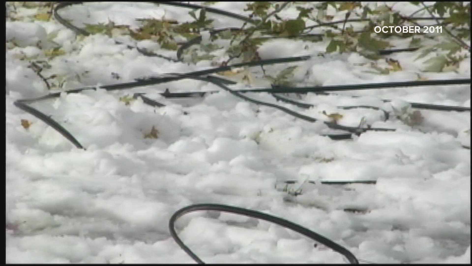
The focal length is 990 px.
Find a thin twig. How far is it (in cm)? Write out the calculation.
Pixel: (38, 73)
Opposite edges: (30, 61), (50, 89)
Apparent span = √((50 - 30)² + (89 - 61)²) = 34 px
Physical span ≈ 11.0 cm
Distance = focal length × physical span / apparent span = 990 × 11.0 / 34 = 320.3 cm
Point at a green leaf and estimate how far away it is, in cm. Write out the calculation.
Pixel: (371, 42)
Opposite edges: (359, 38), (386, 47)
Apparent span = √((386 - 359)² + (47 - 38)²) = 28 px
Physical span ≈ 9.8 cm
Distance = focal length × physical span / apparent span = 990 × 9.8 / 28 = 346.5 cm
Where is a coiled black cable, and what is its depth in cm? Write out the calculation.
Pixel: (258, 217)
Opposite edges: (171, 217), (356, 258)
Apparent span = √((356 - 171)² + (258 - 217)²) = 189 px
Physical span ≈ 43.6 cm
Distance = focal length × physical span / apparent span = 990 × 43.6 / 189 = 228.4 cm
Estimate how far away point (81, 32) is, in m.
3.559
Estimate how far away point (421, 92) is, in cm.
300.4
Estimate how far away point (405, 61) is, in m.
3.294
